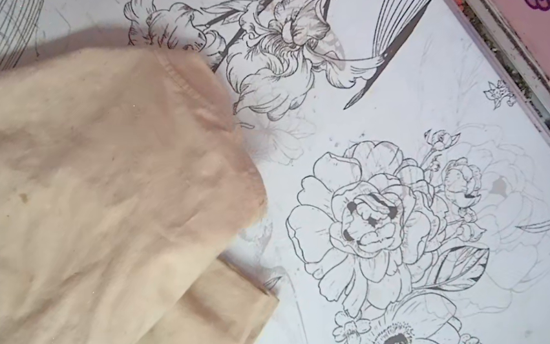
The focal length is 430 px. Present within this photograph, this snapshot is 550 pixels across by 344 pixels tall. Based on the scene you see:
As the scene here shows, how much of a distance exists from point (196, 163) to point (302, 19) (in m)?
0.126

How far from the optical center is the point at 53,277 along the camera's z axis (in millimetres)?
298

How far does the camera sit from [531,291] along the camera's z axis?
319 mm

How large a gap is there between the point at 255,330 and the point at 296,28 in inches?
7.91

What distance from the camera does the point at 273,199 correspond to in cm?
31.1

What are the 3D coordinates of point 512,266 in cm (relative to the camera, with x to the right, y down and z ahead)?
(16.2, 5.9, 31.9)

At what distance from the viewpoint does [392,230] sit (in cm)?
31.5

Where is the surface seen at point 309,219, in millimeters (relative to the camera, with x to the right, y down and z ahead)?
(23, 30, 312)

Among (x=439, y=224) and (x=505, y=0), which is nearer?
(x=439, y=224)

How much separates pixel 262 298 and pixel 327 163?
98 mm

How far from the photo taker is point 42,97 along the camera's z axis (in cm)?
30.1

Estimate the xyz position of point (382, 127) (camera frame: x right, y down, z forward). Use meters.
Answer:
(0.076, -0.031, 0.317)

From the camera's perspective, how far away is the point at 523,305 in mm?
318

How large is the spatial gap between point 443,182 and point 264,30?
0.535ft

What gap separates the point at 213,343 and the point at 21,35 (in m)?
0.248

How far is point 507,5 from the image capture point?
355mm

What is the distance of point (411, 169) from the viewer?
0.317 meters

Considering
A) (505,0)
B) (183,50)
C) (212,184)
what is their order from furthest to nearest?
(505,0) → (183,50) → (212,184)

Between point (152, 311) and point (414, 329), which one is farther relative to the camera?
point (414, 329)

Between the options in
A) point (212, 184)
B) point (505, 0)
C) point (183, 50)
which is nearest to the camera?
point (212, 184)

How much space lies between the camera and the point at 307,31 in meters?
0.315

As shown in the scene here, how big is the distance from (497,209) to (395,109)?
95mm

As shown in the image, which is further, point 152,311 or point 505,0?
point 505,0
